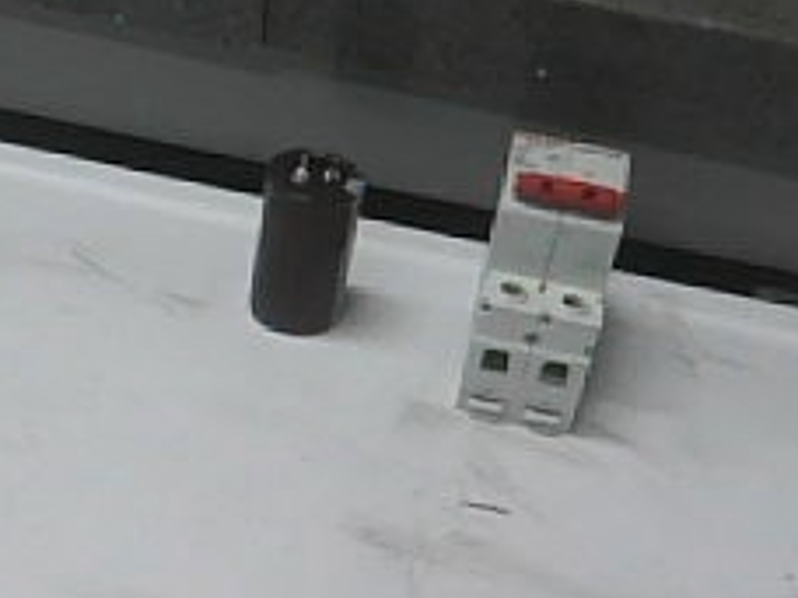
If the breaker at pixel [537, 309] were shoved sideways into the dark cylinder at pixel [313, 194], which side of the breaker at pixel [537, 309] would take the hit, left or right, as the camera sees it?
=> left
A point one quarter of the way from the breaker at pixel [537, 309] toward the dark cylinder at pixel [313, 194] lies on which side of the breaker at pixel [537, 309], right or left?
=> left
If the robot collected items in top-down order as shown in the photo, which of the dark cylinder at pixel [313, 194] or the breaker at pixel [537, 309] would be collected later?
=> the breaker
